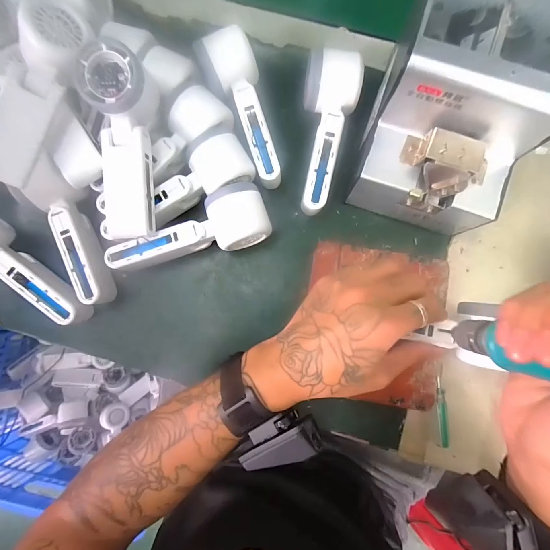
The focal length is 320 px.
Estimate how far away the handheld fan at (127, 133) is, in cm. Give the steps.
Endpoints: (105, 37), (148, 236)
Physical size ≈ 19.4 cm
Size in pixels = sqrt((148 - 105)^2 + (236 - 37)^2) = 204 px
Distance from the camera = focal length * physical size / size in pixels = 320 * 19.4 / 204 = 30.4 cm
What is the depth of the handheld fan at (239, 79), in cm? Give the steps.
Endpoints: (214, 31), (279, 184)
Physical size ≈ 17.6 cm
Size in pixels = sqrt((279 - 214)^2 + (184 - 31)^2) = 166 px
Distance from the camera = focal length * physical size / size in pixels = 320 * 17.6 / 166 = 33.9 cm
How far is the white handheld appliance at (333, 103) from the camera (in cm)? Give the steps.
Endpoints: (338, 49), (314, 215)
Physical size ≈ 17.5 cm
Size in pixels = sqrt((338 - 314)^2 + (215 - 49)^2) = 168 px
Distance from the camera = focal length * physical size / size in pixels = 320 * 17.5 / 168 = 33.3 cm
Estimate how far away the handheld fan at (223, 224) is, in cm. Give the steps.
Endpoints: (104, 260), (265, 207)
Physical size ≈ 17.5 cm
Size in pixels = sqrt((265 - 104)^2 + (260 - 207)^2) = 169 px
Distance from the camera = focal length * physical size / size in pixels = 320 * 17.5 / 169 = 33.1 cm
